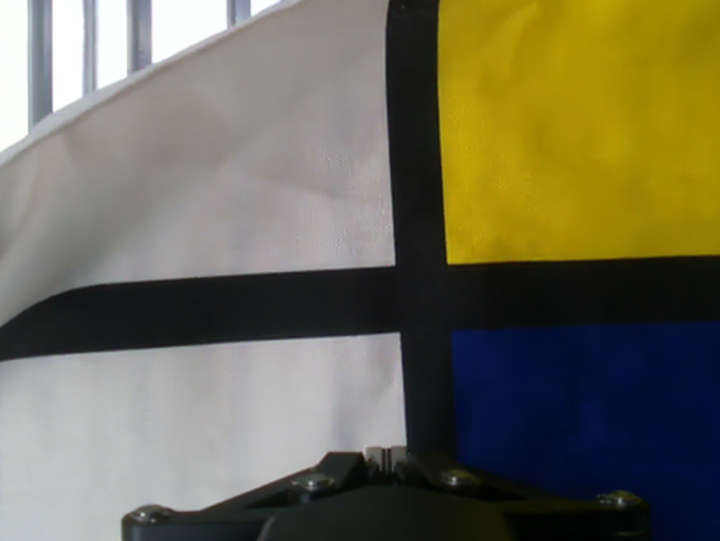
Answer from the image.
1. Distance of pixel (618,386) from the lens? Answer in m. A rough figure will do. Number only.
0.30
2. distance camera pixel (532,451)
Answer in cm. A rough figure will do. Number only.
30
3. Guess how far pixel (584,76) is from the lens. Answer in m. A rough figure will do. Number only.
0.29
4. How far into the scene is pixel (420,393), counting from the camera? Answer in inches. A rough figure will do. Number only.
12
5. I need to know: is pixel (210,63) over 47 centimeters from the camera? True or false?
false
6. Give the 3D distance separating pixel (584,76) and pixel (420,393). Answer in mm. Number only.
143
